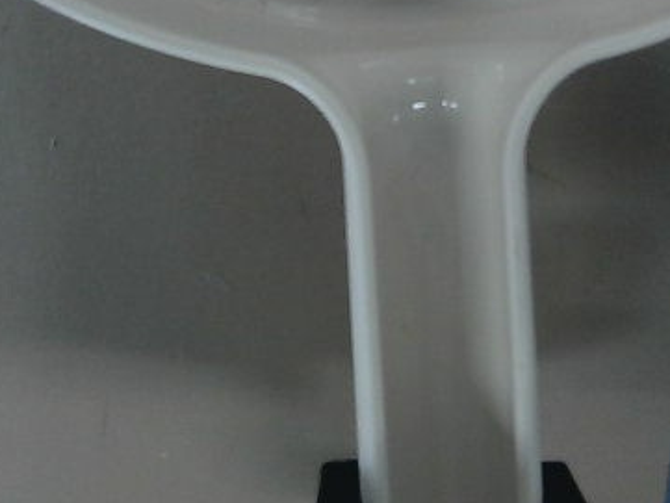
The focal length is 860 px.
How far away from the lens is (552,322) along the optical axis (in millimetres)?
214

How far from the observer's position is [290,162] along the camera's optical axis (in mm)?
210

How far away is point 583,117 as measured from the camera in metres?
0.20

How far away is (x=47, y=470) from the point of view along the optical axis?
0.23 m

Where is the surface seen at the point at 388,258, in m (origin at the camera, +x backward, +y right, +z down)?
(-0.142, 0.009, 0.001)

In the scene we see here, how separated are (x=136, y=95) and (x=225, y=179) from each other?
29mm

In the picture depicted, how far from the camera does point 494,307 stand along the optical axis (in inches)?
5.52

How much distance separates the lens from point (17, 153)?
8.45 inches

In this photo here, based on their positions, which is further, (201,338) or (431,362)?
(201,338)

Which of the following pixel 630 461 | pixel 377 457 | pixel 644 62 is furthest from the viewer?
pixel 630 461

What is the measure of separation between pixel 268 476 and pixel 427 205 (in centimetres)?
11.4

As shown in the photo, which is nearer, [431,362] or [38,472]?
[431,362]

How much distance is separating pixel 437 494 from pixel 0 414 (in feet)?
0.45

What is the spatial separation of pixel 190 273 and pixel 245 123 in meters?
0.04

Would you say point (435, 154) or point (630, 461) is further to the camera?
point (630, 461)

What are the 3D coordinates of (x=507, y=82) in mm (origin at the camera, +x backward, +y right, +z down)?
(-141, 29, -28)

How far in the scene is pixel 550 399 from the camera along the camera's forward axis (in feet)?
0.72

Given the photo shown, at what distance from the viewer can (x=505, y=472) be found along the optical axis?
0.455 feet

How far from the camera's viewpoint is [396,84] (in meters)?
0.14

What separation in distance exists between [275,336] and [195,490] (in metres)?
0.05

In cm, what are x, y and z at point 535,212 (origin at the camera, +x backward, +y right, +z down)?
(-20.9, 4.9, -1.0)

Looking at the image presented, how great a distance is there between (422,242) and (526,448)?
3.7 centimetres

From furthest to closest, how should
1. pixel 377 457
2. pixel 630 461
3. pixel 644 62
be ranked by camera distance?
pixel 630 461 → pixel 644 62 → pixel 377 457
